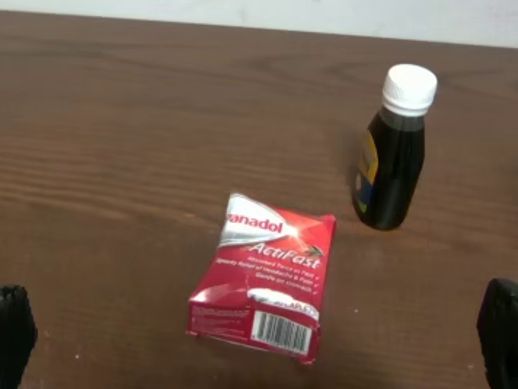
Someone faces the lens and wants the red Panadol packet at (256, 300). Starting from the bottle at (395, 144), which way should they reach, their right or left?
Right.

If the camera swivels sideways, in which direction, left or right, does the bottle at (395, 144) get centred before it is lost?
Right.

Treated as a south-up map, would the red Panadol packet at (256, 300) lie to the north of the bottle at (395, 144)?
Yes.

